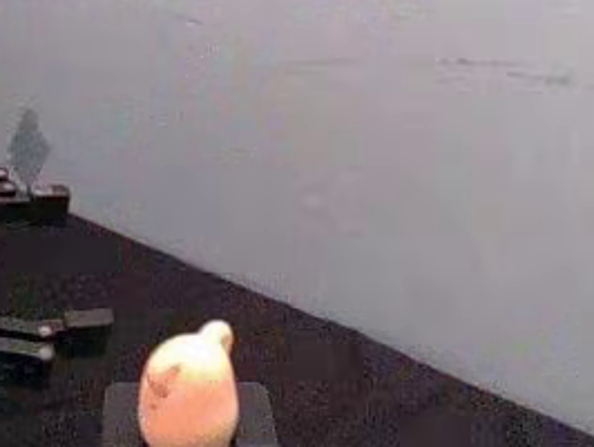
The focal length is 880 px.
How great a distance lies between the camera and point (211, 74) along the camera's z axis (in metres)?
0.61

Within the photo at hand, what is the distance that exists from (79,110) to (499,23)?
1.263 feet

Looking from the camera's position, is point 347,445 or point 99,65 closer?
point 347,445

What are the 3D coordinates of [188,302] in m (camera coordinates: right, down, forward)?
(-0.075, 0.053, 0.604)

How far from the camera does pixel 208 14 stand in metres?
0.60

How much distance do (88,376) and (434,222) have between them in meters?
0.22

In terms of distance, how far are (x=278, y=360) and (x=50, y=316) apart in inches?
6.28

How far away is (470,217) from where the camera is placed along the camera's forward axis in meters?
0.51

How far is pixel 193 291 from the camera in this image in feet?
2.03

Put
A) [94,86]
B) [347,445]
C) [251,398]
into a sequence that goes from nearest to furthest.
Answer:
[251,398] < [347,445] < [94,86]

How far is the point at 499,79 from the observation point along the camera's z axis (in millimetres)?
475

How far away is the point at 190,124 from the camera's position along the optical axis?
0.64 metres

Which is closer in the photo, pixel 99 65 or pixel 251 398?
pixel 251 398

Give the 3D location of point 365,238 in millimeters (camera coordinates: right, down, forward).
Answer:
(40, 8, 559)

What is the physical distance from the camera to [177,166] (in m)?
0.66

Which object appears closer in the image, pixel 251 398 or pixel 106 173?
pixel 251 398

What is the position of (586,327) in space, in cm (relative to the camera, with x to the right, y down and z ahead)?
(14.3, 5.1, 48.2)

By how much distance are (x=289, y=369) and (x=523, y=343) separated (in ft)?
0.42

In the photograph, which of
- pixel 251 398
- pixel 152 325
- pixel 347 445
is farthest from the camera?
pixel 152 325

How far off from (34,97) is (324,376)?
404 mm

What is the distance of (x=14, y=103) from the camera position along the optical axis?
78.9cm

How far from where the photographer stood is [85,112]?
2.363 feet

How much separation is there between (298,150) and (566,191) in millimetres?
174
